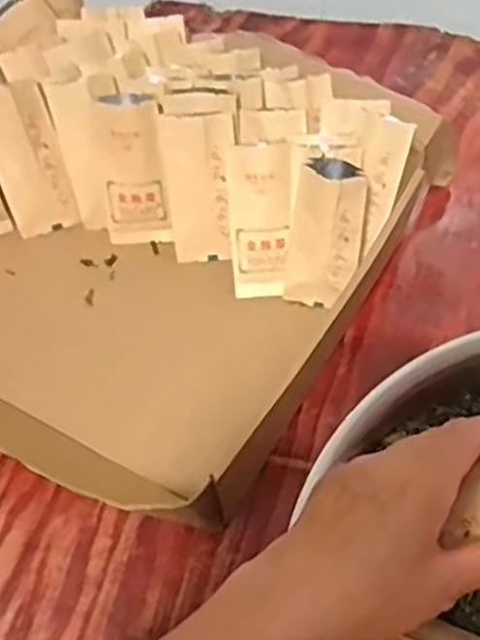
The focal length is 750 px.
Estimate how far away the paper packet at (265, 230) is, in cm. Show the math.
Endpoints: (261, 142), (261, 298)
Physical size ≈ 11.0 cm
Apparent size = 298 − 142 = 156 px
Depth = focal length × physical size ÷ apparent size = 750 × 11.0 ÷ 156 = 52.9 cm
